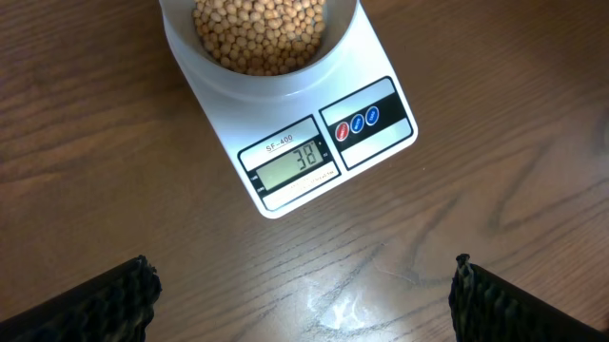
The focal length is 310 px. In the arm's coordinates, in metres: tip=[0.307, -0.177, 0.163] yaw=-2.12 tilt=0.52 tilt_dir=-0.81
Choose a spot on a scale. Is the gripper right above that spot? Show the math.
Scale: at (311, 123)
Where the gripper would land: (276, 218)
Gap right in the image ~ 0.025 m
Gap up in the image ~ 0.078 m
Image right, in the arm's axes = (cos(yaw), sin(yaw)) = (cos(-2.12), sin(-2.12)) = (-0.522, -0.853)
Image up, in the arm's axes = (-sin(yaw), cos(yaw)) = (0.853, -0.522)
Move = gap right * image right + gap up * image up = 0.025 * (-0.522, -0.853) + 0.078 * (0.853, -0.522) = (0.053, -0.062) m
New position = tip + move = (0.307, -0.177) + (0.053, -0.062) = (0.360, -0.239) m
Distance to move = sqrt(0.053**2 + (-0.062)**2) = 0.082 m
Lined up (within 0.02 m)? 0.082 >= 0.02, so no
